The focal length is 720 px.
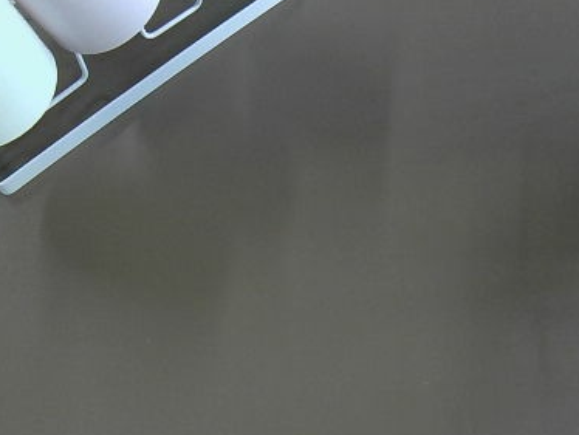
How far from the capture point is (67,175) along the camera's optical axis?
1.455ft

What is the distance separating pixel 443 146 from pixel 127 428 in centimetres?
24.4

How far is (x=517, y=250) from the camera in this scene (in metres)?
0.41

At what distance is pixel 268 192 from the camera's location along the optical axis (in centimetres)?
43.2

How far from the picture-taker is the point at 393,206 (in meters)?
0.42

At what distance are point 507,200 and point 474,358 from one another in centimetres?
9.7

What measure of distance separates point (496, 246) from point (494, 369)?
0.07 metres

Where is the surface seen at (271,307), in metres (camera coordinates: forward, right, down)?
(0.405, -0.010, 0.051)

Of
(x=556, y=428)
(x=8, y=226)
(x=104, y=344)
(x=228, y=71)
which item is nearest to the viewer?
(x=556, y=428)

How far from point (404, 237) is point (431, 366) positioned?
76 millimetres

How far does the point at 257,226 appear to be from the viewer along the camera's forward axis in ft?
1.39

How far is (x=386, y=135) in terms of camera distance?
44.1 centimetres

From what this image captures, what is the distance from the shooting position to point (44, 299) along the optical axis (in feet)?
1.36

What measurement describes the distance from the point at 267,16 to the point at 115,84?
10.6cm

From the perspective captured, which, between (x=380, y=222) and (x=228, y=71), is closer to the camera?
(x=380, y=222)

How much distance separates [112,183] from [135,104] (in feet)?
0.18

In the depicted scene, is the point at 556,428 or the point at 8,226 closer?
the point at 556,428

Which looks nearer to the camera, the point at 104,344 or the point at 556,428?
the point at 556,428

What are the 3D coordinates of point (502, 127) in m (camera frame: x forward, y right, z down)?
(0.439, 0.129, -0.054)

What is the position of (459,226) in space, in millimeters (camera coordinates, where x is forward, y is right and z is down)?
(417, 99, 5)

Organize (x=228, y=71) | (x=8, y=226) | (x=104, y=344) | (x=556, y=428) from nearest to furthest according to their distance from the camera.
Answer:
1. (x=556, y=428)
2. (x=104, y=344)
3. (x=8, y=226)
4. (x=228, y=71)

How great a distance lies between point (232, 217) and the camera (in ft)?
1.40

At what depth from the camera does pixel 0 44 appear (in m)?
0.34
